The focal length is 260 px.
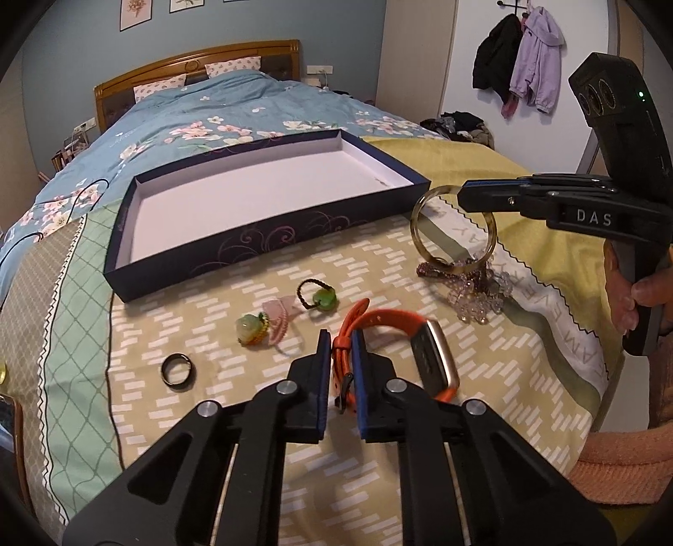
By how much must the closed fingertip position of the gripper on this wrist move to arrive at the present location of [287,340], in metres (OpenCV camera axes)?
(-0.030, 0.006, 0.016)

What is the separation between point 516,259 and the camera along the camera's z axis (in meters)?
0.21

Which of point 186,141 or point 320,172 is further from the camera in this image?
point 186,141

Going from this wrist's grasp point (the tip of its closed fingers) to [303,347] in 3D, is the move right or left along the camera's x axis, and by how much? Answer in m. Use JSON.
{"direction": "left", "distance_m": 0.021}

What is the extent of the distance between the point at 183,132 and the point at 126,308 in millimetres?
655

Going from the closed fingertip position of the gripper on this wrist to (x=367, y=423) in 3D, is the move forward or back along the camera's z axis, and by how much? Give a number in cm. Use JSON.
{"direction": "back", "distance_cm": 6.7}

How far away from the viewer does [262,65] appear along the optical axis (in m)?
1.51

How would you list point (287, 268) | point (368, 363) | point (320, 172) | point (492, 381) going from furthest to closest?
point (320, 172) → point (287, 268) → point (492, 381) → point (368, 363)

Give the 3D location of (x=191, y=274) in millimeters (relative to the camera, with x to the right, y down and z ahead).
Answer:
(-109, 3, 169)

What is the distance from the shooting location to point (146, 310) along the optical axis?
146 millimetres

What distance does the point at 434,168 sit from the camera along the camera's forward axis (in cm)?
34.2

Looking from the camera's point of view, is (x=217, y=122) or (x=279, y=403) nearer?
(x=279, y=403)

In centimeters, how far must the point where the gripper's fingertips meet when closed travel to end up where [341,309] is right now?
3.5

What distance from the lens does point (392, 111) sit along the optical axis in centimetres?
216.3

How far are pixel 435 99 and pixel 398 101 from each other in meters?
0.48

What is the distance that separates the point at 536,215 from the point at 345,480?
6.66 inches

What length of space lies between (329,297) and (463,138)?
166.7 centimetres

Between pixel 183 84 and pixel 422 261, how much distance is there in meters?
2.17

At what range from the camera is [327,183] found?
0.28 m

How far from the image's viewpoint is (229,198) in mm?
247

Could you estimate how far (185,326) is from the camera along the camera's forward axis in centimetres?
14.3

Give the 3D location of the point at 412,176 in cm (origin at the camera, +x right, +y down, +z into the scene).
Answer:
(7.8, -10.1, 25.9)

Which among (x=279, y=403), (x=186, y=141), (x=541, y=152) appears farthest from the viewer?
(x=541, y=152)

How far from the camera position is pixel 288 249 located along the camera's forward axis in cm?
20.0

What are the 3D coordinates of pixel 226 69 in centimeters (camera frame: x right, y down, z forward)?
(-83.9, -149.1, 135.1)

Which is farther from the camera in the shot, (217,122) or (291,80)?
(291,80)

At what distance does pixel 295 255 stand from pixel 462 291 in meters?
0.13
